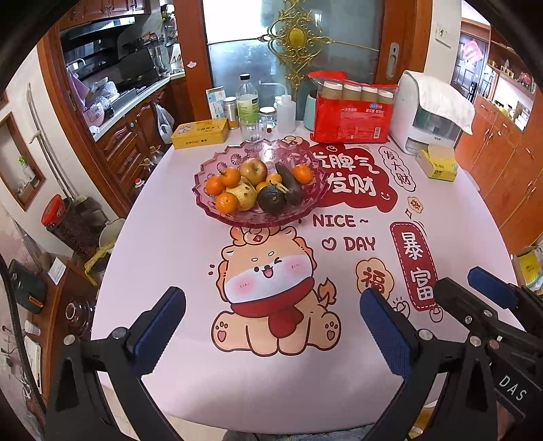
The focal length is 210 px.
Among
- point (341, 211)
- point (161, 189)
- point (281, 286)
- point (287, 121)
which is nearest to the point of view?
point (281, 286)

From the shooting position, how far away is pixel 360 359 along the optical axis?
26.3 cm

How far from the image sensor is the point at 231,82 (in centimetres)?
60.7

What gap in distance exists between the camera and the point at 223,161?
0.47 metres

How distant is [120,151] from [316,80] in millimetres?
1350

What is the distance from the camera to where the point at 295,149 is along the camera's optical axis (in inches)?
18.47

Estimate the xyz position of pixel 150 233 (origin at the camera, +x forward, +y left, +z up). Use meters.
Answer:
(0.417, 0.269, -0.008)

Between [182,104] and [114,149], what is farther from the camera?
[182,104]

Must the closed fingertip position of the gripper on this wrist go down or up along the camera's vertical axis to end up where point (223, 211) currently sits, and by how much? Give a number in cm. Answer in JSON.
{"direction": "up", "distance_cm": 6.9}

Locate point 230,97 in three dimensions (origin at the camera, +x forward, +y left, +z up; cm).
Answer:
(60.4, 13.6, 45.6)

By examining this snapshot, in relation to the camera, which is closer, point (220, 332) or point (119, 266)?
point (220, 332)

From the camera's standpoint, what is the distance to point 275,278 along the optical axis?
13.91 inches

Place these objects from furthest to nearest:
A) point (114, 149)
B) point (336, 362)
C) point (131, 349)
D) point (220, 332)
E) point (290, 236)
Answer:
point (114, 149) → point (290, 236) → point (220, 332) → point (336, 362) → point (131, 349)

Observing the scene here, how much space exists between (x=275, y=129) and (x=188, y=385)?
28.84 inches

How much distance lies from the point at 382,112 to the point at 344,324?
2.007ft

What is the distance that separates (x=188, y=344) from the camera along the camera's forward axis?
0.937 feet

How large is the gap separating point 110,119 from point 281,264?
4.828 feet

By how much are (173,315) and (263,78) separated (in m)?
0.78

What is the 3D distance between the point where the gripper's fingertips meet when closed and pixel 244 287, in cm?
22.8

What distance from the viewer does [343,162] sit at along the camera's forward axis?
0.54 m

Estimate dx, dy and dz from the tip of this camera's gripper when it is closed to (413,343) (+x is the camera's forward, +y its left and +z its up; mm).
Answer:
(-72, -56, -10)

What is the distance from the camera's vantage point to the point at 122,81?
1.20 meters

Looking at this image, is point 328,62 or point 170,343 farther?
point 328,62

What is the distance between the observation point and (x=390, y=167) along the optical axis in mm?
533

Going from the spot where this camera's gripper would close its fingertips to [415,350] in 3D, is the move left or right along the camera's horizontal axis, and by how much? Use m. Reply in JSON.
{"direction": "right", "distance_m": 0.056}

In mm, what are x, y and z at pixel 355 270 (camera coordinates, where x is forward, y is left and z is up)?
(355, -155, -74)

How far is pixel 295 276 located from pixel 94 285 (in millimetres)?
1295
